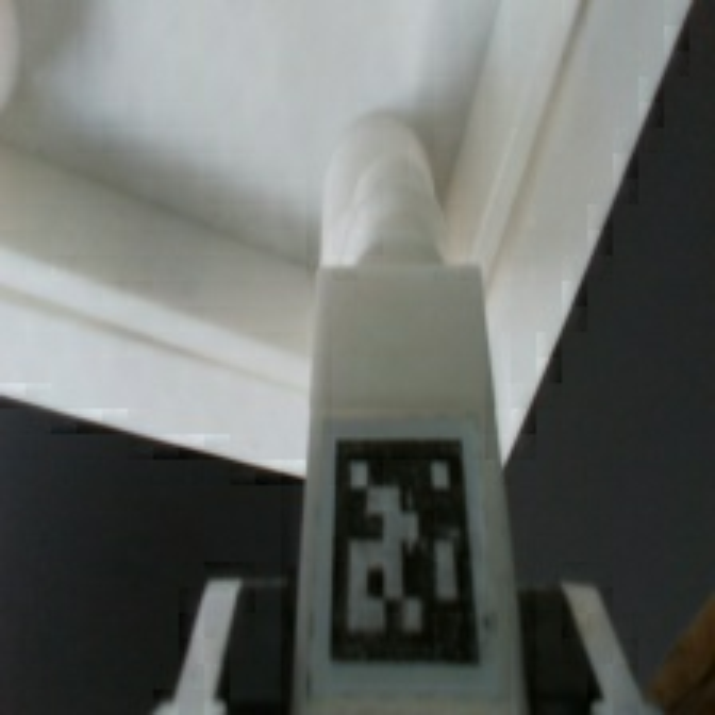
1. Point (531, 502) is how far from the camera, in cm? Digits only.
20.7
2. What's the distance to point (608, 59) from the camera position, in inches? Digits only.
4.3
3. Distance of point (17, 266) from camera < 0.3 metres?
Yes
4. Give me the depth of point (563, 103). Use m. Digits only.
0.114
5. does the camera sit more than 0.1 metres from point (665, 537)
Yes
